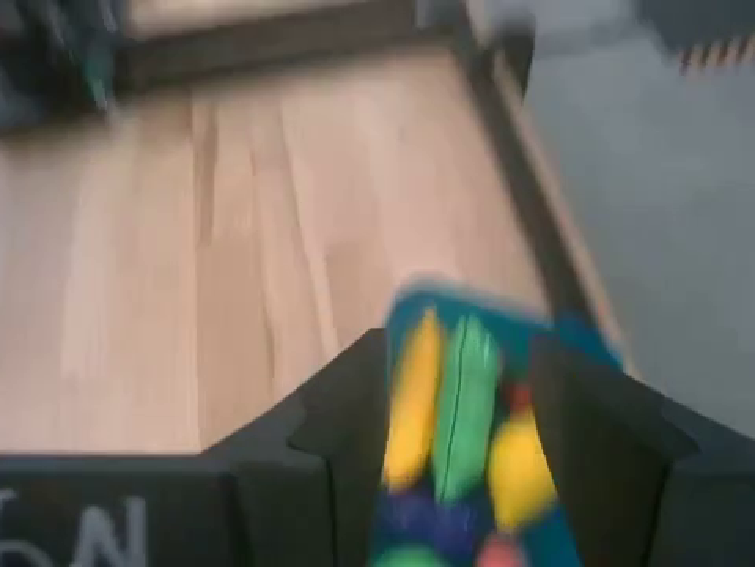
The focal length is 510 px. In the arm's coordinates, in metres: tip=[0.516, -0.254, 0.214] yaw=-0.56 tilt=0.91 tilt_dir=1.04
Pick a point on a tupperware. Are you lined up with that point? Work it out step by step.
Tupperware: pixel (430, 298)
Going straight down, the gripper lands at: (441, 501)
Error right in the picture ≈ -0.005 m
Error up in the picture ≈ 0.103 m
Picture right, in the arm's axes = (cos(yaw), sin(yaw)) = (cos(-0.56), sin(-0.56)) = (0.847, -0.531)
Picture up, in the arm's axes = (-sin(yaw), cos(yaw)) = (0.531, 0.847)
Move = error right × picture right + error up × picture up = -0.005 × (0.847, -0.531) + 0.103 × (0.531, 0.847) = (0.050, 0.090) m
New position = tip + move = (0.516, -0.254) + (0.050, 0.090) = (0.566, -0.164) m
Length of the move = √(0.050² + 0.090²) = 0.103 m
Lined up (within 0.02 m)? 0.103 ≥ 0.02, so no
